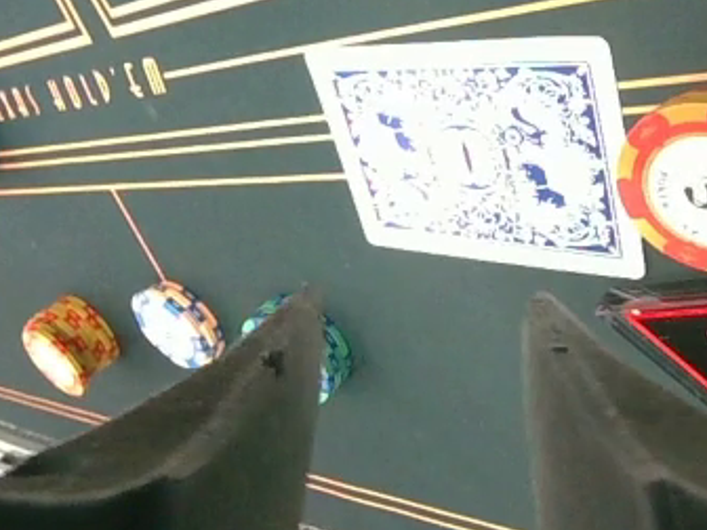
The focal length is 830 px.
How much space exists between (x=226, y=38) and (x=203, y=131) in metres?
0.04

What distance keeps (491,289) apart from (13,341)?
370 mm

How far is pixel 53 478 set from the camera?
7.3cm

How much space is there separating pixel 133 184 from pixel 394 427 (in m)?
0.14

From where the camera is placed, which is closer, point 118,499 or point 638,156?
point 118,499

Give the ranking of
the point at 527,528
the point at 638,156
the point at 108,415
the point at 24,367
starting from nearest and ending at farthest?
the point at 638,156 < the point at 527,528 < the point at 108,415 < the point at 24,367

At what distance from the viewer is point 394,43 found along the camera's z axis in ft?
0.66

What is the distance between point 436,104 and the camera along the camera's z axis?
20.6 centimetres

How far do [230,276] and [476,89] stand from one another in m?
0.15

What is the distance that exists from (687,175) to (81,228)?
27.9 centimetres

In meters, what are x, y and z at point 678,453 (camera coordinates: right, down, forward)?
(0.031, 0.018, 0.078)

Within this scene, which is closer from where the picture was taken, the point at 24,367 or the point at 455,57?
the point at 455,57

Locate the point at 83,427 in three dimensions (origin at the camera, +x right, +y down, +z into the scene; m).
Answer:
(-0.165, 0.099, 0.533)

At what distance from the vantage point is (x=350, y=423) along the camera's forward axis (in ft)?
1.08

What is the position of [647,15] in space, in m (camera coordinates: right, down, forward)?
(0.059, -0.050, 0.158)

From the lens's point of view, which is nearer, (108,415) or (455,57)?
(455,57)

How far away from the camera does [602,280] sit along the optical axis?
20.7cm

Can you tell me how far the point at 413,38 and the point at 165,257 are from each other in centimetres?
17.6

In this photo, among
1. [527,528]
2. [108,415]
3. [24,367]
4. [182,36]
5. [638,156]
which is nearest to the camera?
[638,156]

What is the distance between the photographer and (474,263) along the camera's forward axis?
0.23 m

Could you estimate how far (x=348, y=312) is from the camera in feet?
0.93

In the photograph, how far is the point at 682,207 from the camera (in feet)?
0.54

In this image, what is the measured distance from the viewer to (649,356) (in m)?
0.20
